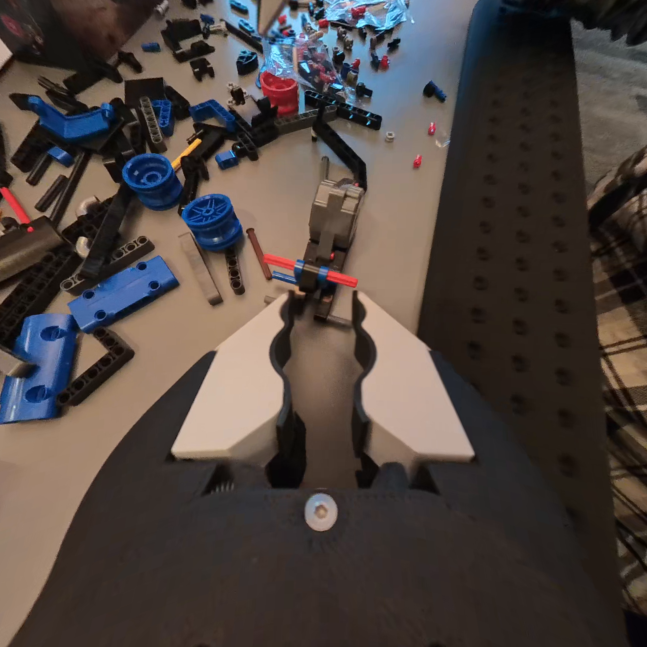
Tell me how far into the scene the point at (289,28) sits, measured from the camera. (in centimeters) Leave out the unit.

27.1

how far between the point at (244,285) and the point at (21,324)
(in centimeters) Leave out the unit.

12.3

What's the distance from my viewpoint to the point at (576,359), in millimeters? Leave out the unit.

147

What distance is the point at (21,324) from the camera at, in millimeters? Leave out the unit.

152

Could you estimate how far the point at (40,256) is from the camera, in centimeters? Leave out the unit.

16.6

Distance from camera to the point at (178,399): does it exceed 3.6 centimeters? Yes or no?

Yes.

